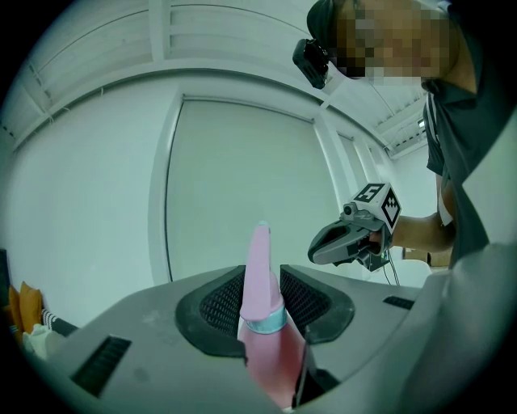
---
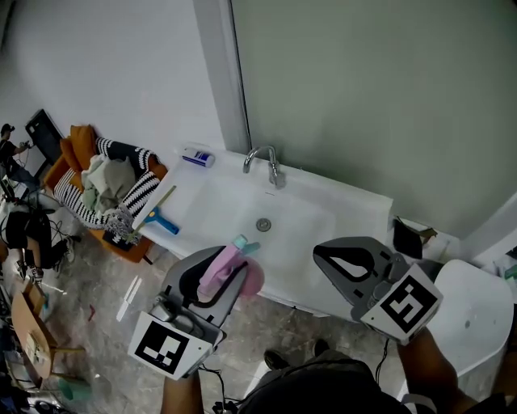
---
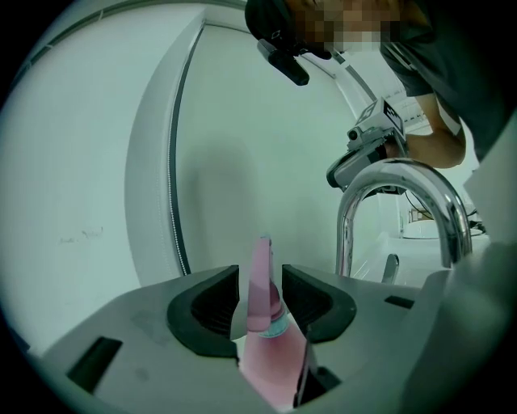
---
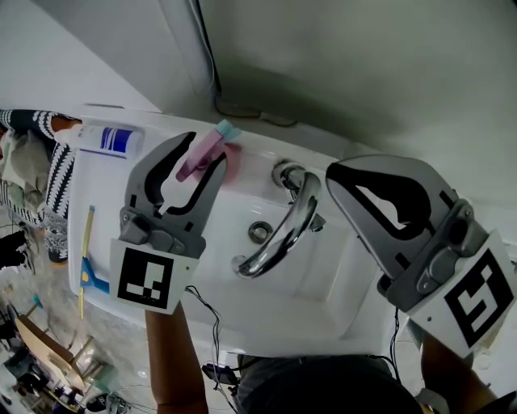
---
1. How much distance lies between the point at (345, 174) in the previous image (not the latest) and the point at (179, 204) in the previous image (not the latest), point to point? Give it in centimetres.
~37.1 centimeters
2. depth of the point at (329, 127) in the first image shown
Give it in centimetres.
Approximately 122.6 centimeters.
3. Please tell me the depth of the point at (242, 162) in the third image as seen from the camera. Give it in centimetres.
It's 37.7 centimeters away.
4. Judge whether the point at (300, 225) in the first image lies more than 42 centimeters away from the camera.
Yes.
